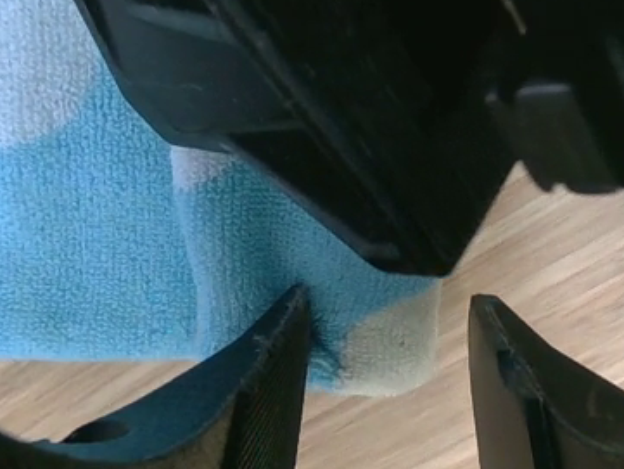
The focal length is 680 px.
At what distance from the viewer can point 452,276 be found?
164 millimetres

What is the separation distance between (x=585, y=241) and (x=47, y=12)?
0.409 feet

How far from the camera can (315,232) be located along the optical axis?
0.463 ft

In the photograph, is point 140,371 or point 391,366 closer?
point 391,366

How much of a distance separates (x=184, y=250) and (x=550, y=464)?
101mm

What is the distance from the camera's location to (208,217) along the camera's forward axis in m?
0.142

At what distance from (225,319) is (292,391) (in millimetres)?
33

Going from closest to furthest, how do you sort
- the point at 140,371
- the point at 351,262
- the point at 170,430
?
the point at 170,430 → the point at 351,262 → the point at 140,371

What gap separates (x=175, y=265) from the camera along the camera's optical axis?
15.6cm

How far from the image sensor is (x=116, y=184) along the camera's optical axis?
0.150 meters

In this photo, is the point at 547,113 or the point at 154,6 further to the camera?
the point at 154,6

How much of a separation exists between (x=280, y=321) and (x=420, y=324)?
0.038 metres

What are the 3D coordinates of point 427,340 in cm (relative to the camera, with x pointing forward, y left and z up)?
(15.4, -2.7, -2.4)

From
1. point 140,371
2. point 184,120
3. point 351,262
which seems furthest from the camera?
point 140,371

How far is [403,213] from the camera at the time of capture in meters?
0.054

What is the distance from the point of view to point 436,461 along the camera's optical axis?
18.4 centimetres

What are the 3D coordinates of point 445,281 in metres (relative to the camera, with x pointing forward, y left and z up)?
(0.164, -0.033, -0.011)

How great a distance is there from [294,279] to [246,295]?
11 mm

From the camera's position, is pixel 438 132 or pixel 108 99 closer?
pixel 438 132

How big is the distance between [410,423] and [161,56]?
12.4cm

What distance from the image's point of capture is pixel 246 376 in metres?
0.099

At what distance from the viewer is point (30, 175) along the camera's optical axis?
0.495 feet

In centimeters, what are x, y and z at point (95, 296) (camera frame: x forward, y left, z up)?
(15.9, 4.7, -1.4)
